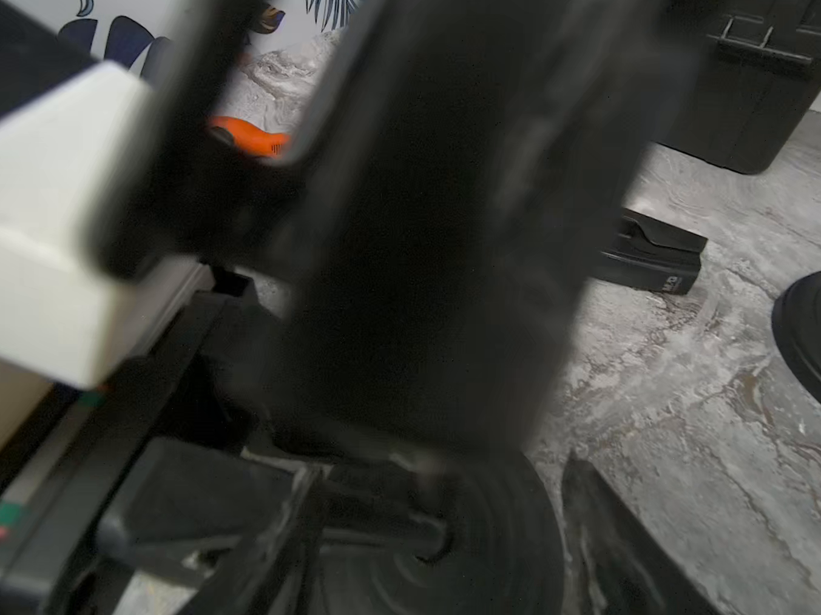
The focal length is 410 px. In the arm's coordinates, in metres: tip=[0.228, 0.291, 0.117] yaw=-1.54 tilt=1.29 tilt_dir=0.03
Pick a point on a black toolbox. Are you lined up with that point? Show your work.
Black toolbox: pixel (791, 32)
Going straight down, the gripper lands at: (450, 592)
Error right in the picture ≈ 0.233 m
Error up in the picture ≈ 0.270 m
Picture right, in the arm's axes = (cos(yaw), sin(yaw)) = (cos(-1.54), sin(-1.54)) = (0.031, -1.000)
Picture up, in the arm's axes = (-sin(yaw), cos(yaw)) = (1.000, 0.031)
Move = error right × picture right + error up × picture up = 0.233 × (0.031, -1.000) + 0.270 × (1.000, 0.031) = (0.277, -0.225) m
Goal = tip + move = (0.228, 0.291) + (0.277, -0.225) = (0.505, 0.066) m
Length of the move = √(0.277² + (-0.225)²) = 0.357 m
Lined up (within 0.02 m)? 0.357 ≥ 0.02, so no
